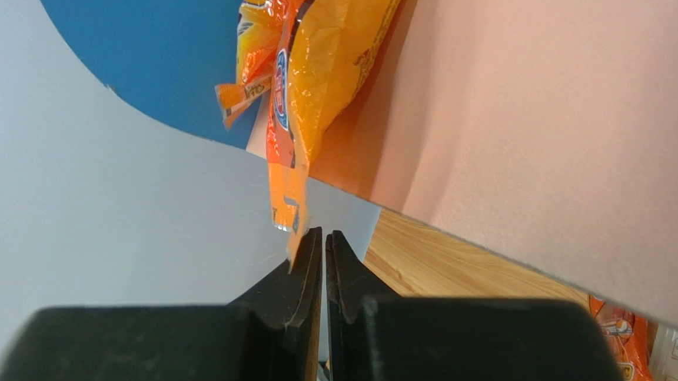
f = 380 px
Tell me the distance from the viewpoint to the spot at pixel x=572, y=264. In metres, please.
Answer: about 0.063 m
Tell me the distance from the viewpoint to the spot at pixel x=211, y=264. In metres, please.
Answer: about 0.695 m
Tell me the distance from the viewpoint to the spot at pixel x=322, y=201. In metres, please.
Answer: about 0.756 m
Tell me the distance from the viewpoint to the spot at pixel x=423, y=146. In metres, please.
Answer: about 0.100 m
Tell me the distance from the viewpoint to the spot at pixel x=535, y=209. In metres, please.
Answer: about 0.070 m
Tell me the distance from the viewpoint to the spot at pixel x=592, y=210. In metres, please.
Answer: about 0.062 m
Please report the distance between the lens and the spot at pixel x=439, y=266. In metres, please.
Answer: about 0.607 m
